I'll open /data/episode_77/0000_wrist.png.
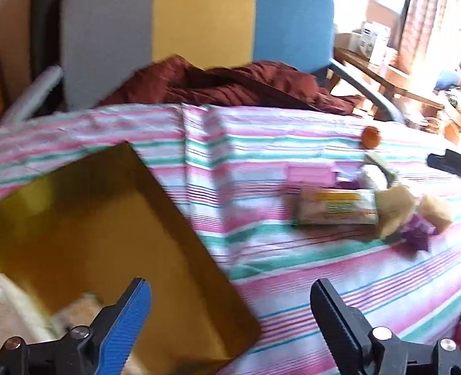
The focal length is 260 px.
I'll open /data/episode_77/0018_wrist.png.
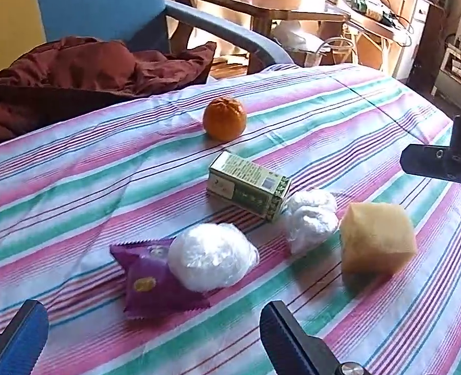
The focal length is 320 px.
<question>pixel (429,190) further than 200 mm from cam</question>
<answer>Yep.</answer>
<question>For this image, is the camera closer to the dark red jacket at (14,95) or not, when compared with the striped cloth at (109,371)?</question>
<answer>Nope.</answer>
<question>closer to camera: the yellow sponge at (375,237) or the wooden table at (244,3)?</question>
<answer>yellow sponge</answer>
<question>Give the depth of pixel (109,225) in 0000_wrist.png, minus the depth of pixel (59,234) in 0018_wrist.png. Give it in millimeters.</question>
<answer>36</answer>
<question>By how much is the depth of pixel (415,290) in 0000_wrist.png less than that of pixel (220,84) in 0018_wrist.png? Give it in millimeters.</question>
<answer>223</answer>
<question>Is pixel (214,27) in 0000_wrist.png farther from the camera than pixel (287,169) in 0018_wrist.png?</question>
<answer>Yep.</answer>
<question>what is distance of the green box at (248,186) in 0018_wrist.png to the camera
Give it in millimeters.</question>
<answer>279</answer>
